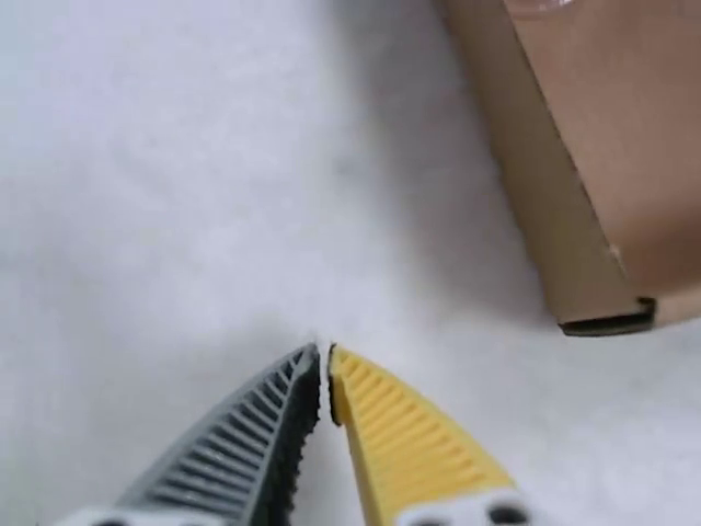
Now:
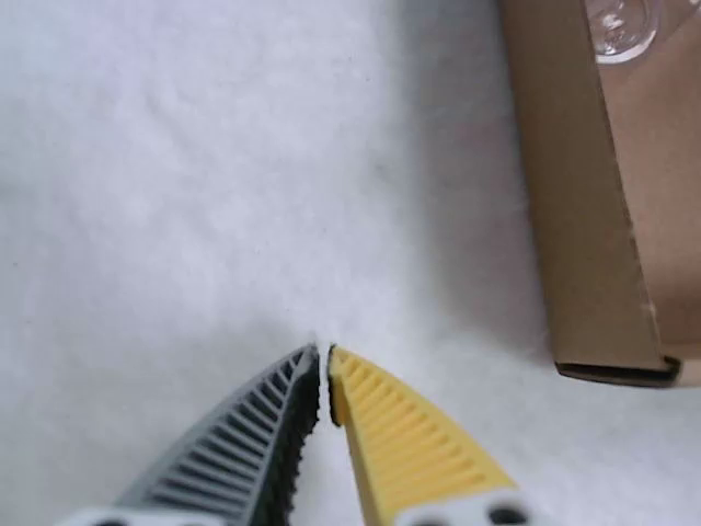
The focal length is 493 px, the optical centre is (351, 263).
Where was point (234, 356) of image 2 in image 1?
[240, 378]
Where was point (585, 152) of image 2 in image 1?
[528, 109]
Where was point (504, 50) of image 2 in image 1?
[447, 26]
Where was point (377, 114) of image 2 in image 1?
[335, 116]
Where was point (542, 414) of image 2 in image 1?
[555, 380]
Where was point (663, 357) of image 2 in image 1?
[638, 299]
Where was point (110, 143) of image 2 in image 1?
[88, 198]
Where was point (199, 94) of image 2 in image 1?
[163, 134]
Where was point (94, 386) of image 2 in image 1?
[114, 431]
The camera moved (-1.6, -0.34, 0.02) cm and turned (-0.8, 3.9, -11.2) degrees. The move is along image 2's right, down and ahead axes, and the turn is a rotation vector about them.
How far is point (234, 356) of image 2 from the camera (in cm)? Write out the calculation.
In image 1: (240, 378)
Lens distortion: small
With the camera's turn undone = (240, 378) rotated by (0.8, -3.9, 11.2) degrees = (185, 346)
Disparity in x = 185 - 234 = -49 px
Pixels from centre = 185 - 351 = -166 px
Depth = (focal length * move right - pixels from centre * move ahead) / disparity = (493 * (-1.6) - (-166) * 0.02) / (-49) = (-788.8 - (-3.32)) / (-49) = -785.48 / (-49) = 16.0 cm
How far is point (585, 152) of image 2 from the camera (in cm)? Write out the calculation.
In image 1: (528, 109)
Lens distortion: small
With the camera's turn undone = (528, 109) rotated by (0.8, -3.9, 11.2) degrees = (518, 139)
Disparity in x = 518 - 585 = -67 px
Pixels from centre = 518 - 351 = 167 px
Depth = (focal length * move right - pixels from centre * move ahead) / disparity = (493 * (-1.6) - 167 * 0.02) / (-67) = (-788.8 - 3.34) / (-67) = -792.14 / (-67) = 11.8 cm
